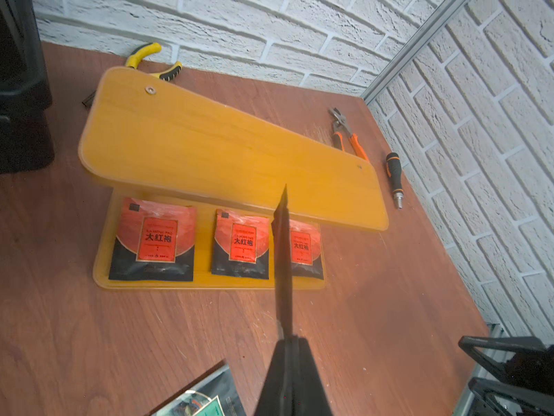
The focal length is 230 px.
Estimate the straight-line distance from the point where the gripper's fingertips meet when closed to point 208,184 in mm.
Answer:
128

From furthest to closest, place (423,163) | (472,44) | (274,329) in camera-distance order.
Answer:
1. (423,163)
2. (472,44)
3. (274,329)

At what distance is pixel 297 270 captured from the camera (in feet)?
1.133

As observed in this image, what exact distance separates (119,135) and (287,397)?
18.0cm

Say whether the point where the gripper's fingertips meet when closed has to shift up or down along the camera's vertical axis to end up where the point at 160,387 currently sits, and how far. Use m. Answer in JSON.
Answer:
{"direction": "down", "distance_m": 0.117}

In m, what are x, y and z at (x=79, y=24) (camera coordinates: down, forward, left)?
(-0.238, 0.348, 0.271)

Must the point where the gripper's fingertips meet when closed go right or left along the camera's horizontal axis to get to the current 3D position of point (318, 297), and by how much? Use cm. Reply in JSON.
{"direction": "right", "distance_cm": 6.0}

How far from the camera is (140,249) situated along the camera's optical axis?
267mm

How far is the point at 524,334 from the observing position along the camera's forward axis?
0.545m

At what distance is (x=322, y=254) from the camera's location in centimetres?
39.1

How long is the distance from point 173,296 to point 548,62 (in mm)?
797

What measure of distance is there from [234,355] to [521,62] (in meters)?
0.773

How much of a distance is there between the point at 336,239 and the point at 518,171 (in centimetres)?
48.1

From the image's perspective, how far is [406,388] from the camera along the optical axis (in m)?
0.367

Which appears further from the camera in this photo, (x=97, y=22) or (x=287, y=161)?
(x=97, y=22)

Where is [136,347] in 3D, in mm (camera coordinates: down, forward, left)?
(132, 244, 142)

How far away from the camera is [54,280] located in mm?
238

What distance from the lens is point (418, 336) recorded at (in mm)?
430

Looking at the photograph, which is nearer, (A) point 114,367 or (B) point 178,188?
(B) point 178,188

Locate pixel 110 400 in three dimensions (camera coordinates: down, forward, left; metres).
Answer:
(0.166, 0.221, 0.152)

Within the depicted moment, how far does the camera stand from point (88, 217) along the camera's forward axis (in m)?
0.271

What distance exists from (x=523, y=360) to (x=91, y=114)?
461mm

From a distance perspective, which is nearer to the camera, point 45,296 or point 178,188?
point 178,188

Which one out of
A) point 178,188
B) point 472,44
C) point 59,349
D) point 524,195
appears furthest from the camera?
point 472,44

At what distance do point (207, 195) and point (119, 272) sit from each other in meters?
0.149

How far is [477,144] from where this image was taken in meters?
0.560

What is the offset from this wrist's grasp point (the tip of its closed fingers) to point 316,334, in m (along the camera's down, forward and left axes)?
(0.121, 0.241, -0.052)
